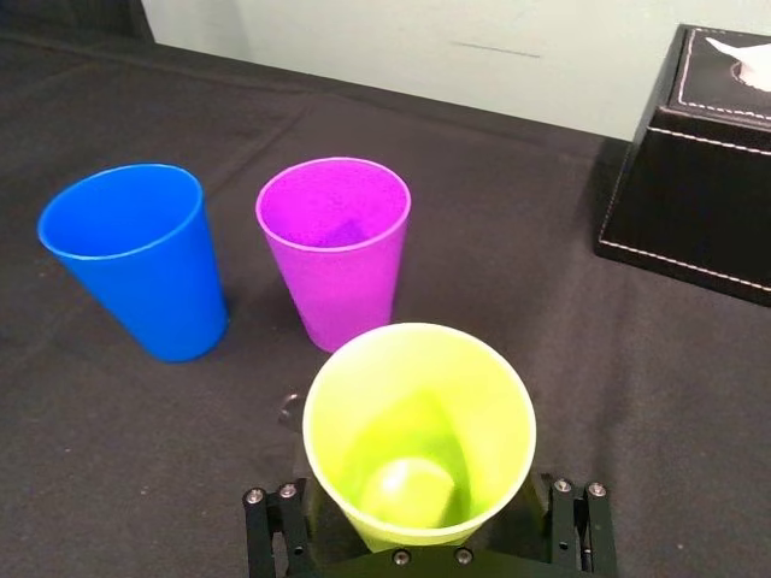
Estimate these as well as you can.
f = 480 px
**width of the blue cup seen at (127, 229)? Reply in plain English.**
Around 59 millimeters across.

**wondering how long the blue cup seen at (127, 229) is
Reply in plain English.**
91 millimeters.

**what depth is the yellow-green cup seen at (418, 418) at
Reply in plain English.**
That's 179 millimeters.

